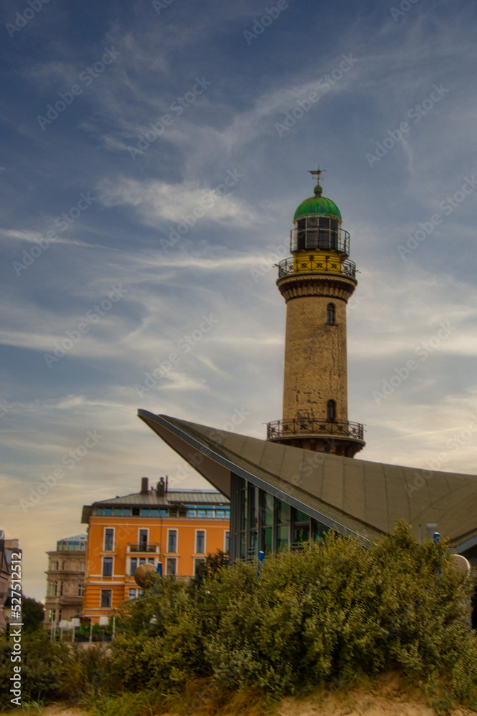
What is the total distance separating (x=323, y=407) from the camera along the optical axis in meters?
45.4

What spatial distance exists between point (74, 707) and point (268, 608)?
5753 mm

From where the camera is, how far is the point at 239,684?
56.6 feet

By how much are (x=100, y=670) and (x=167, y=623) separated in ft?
7.47

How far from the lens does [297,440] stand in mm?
44781

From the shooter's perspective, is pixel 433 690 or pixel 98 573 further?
pixel 98 573

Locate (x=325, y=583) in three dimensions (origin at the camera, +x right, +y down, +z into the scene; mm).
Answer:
(1861, 4836, 17609)

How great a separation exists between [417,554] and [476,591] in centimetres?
565

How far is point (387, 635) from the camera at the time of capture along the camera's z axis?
17016 millimetres

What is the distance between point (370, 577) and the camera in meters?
17.5

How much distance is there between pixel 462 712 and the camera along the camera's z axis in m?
16.5

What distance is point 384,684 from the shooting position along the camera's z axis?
17.0m

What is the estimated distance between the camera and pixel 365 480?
30484 millimetres

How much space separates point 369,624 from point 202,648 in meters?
4.29

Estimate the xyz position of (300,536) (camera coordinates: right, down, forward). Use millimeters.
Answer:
(2069, 6002, 27547)

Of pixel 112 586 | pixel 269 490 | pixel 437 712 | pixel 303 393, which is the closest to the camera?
pixel 437 712

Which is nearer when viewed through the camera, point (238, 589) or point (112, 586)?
point (238, 589)

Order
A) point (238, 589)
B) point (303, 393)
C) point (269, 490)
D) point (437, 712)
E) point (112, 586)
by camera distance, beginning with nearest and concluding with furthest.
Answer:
point (437, 712) < point (238, 589) < point (269, 490) < point (303, 393) < point (112, 586)

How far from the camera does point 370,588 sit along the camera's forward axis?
57.0ft

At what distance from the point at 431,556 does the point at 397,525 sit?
1.23 m

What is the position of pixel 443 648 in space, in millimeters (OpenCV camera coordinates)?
(4343, 6136, 17328)

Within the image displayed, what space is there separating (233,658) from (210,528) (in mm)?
56195

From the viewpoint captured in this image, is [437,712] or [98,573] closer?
[437,712]
